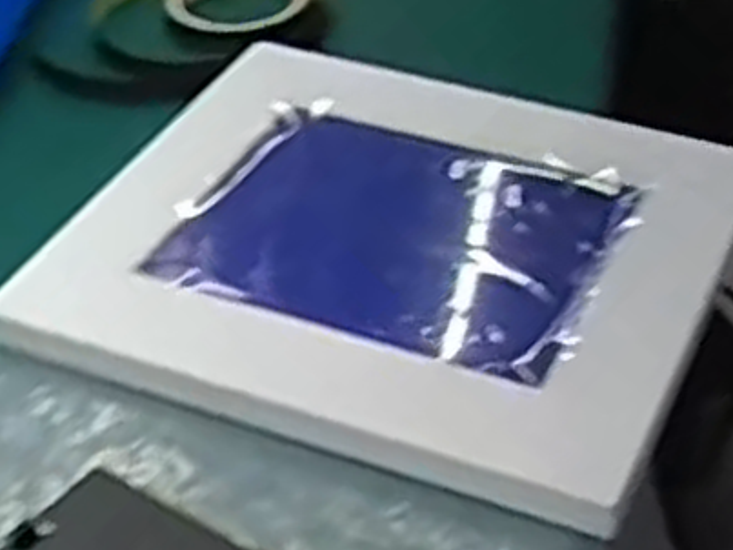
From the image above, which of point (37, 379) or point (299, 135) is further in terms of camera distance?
point (299, 135)

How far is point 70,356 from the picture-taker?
639 millimetres

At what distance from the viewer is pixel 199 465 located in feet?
1.99

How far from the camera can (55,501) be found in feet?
1.90

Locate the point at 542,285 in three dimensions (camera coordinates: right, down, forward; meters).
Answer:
(0.081, 0.005, 0.646)

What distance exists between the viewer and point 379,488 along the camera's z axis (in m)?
0.59

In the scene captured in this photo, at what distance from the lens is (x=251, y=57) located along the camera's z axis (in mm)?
783

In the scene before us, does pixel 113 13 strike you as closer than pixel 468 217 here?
No

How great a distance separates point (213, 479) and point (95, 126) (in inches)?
11.30

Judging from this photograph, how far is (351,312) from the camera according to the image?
67.6 cm

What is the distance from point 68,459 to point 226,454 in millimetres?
64

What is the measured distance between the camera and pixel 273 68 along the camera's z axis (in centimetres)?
78.0

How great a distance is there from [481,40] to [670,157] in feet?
0.64

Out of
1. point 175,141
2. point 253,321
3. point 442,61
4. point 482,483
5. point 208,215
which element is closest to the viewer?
point 482,483

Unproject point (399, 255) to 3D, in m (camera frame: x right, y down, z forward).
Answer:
(0.016, -0.009, 0.681)

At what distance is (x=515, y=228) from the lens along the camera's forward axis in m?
0.67

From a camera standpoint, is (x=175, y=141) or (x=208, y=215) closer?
(x=208, y=215)

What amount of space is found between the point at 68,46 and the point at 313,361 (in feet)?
1.03

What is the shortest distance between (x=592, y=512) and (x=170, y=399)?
188mm

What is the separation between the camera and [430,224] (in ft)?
2.25

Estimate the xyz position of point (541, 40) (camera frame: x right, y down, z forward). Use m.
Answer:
(0.107, -0.143, 0.854)

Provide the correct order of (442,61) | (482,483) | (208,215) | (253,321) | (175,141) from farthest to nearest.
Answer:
(442,61), (175,141), (208,215), (253,321), (482,483)
